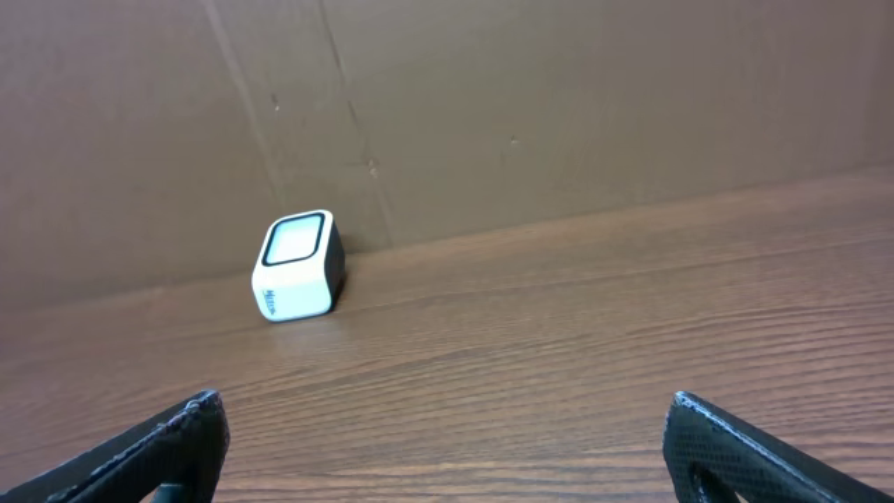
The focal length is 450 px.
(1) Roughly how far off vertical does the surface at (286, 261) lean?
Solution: 72°
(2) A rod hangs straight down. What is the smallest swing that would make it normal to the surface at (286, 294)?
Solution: 87°
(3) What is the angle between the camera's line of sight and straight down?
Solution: 65°
